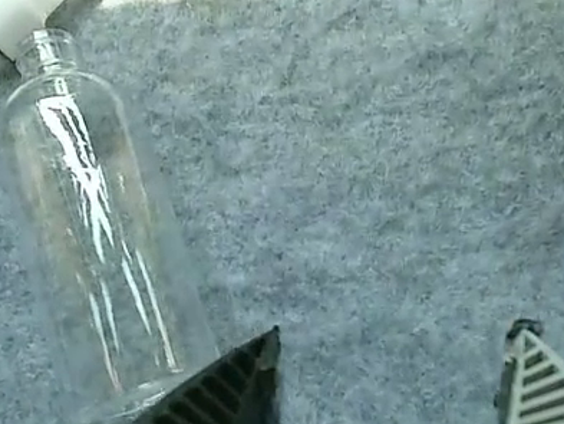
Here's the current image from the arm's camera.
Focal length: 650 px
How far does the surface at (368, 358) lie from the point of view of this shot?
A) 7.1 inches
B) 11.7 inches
A)
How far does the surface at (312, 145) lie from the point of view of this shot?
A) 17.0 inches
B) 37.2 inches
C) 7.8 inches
C)
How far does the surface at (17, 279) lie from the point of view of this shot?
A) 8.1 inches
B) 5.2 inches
A)
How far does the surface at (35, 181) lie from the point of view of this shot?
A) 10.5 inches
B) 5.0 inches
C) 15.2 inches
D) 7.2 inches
D)
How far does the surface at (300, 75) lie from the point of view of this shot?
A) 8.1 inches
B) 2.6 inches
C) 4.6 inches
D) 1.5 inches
A)
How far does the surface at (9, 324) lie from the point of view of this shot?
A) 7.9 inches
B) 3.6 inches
A)
